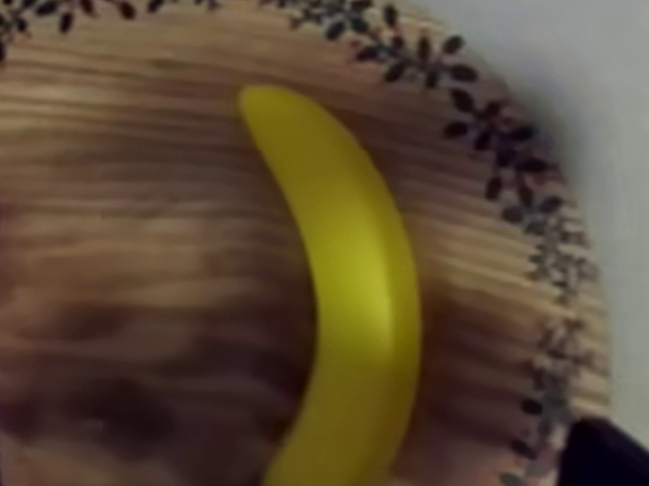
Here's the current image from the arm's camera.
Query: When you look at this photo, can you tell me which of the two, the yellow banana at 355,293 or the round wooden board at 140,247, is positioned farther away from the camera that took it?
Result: the round wooden board
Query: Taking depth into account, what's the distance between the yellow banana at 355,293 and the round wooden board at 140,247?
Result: about 82 millimetres
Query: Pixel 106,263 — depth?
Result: about 293 millimetres
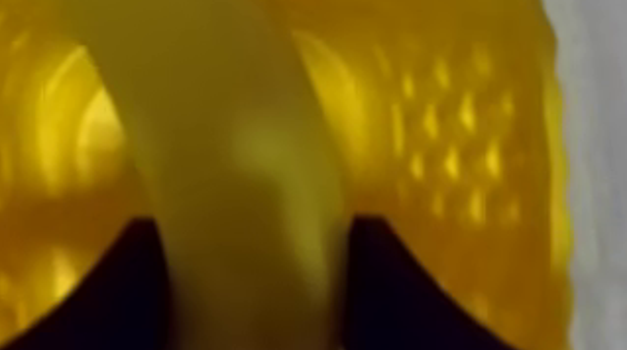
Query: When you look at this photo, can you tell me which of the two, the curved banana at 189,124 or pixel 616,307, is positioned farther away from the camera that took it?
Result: pixel 616,307
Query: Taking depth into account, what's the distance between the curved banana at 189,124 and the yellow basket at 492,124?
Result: about 114 millimetres
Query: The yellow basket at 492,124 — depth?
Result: about 215 millimetres
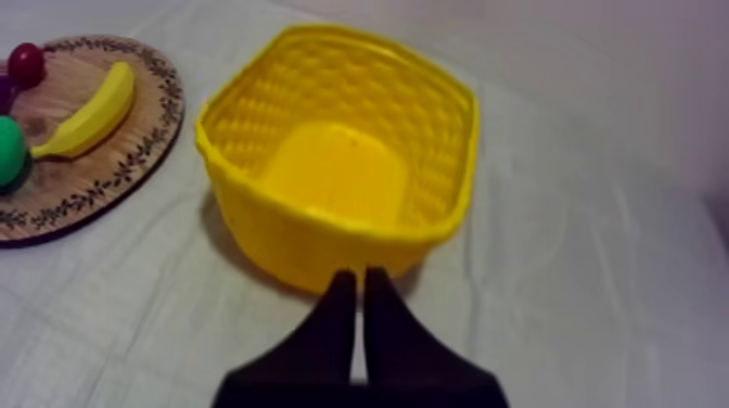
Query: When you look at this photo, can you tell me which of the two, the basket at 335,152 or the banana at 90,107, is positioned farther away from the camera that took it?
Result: the basket
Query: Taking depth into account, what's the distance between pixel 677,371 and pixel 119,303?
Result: about 552 millimetres
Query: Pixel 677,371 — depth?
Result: about 366 millimetres
